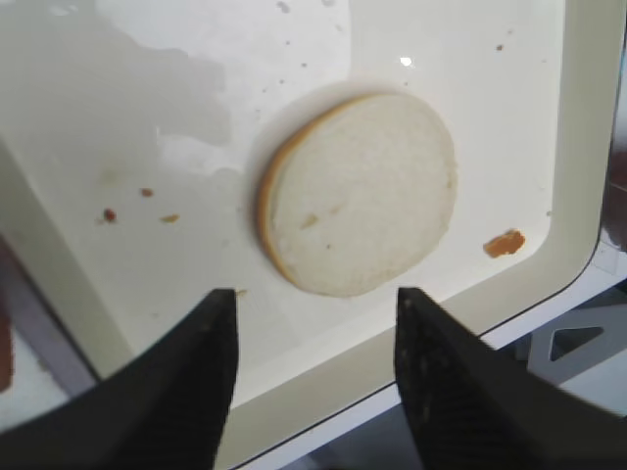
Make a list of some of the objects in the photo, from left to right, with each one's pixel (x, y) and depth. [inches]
brown food crumb: [110, 216]; 6.7 in
white plastic tray: [137, 136]; 6.4 in
brown food crumb: [312, 219]; 8.1 in
round white bread bun: [364, 191]; 8.4 in
brown food crumb: [508, 243]; 10.6 in

